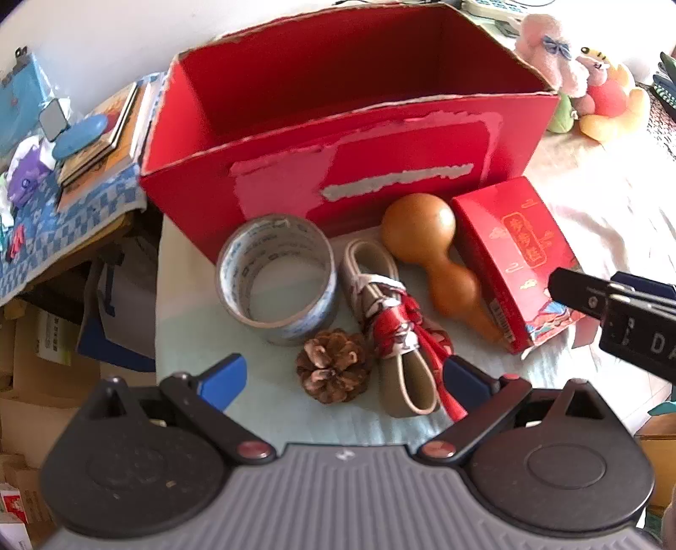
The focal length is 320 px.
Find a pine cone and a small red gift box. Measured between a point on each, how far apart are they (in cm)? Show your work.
Pine cone: pixel (334, 366), depth ≈ 20.1 cm
Small red gift box: pixel (516, 258), depth ≈ 20.9 cm
Gap across the image ≈ 15.1 cm
Depth gap = 20.9 - 20.1 = 0.8 cm
Distance = √(gap across the image² + depth gap²) = √(15.1² + 0.8²) = 15.1 cm
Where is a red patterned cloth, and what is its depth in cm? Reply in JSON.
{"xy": [393, 322], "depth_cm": 20.1}
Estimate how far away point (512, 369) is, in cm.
22.2
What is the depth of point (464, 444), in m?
0.062
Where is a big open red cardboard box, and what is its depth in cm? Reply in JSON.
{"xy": [338, 140], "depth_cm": 17.2}
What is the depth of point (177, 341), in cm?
25.0
